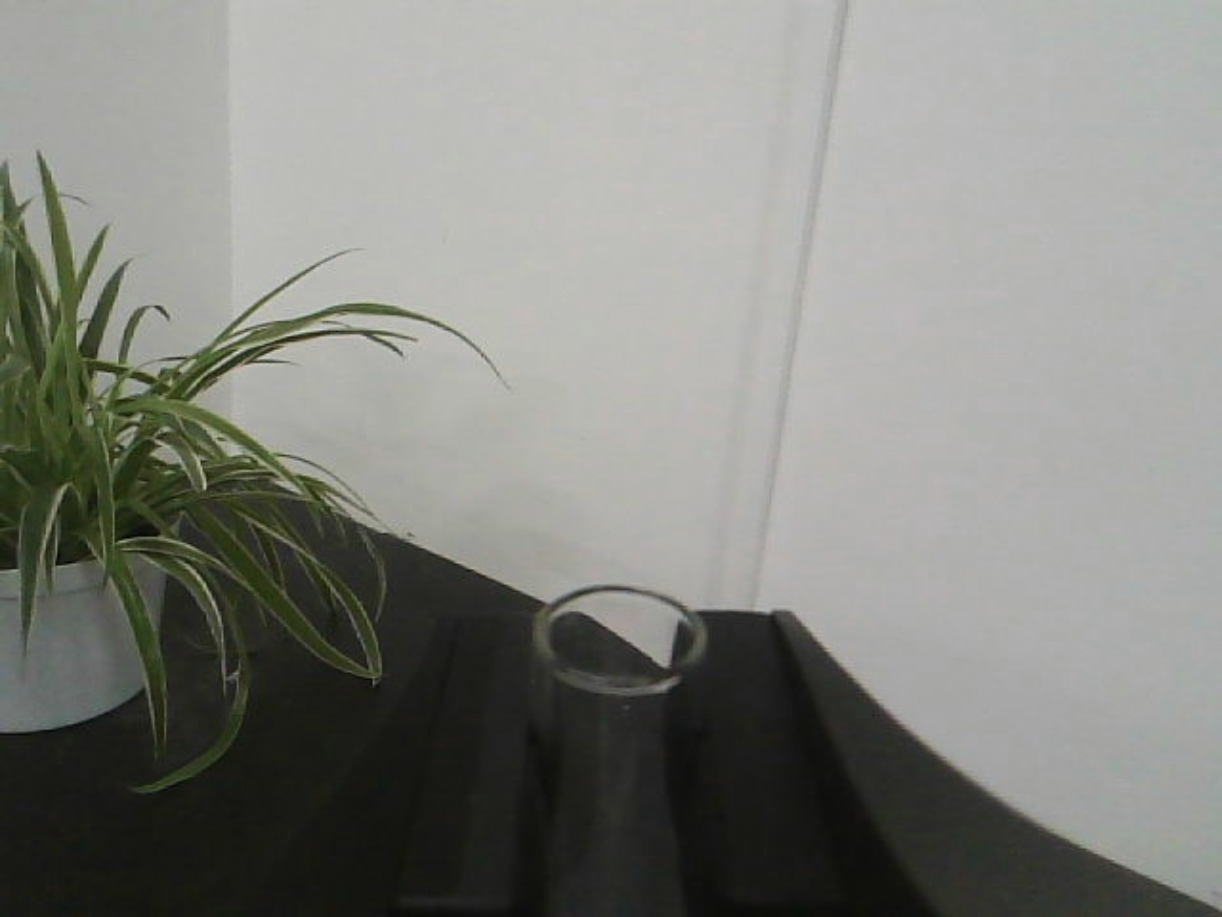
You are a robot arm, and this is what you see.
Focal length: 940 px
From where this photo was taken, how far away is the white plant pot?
66 centimeters.
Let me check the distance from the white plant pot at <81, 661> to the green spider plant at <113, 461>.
15 centimeters.
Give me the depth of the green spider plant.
61 centimeters.
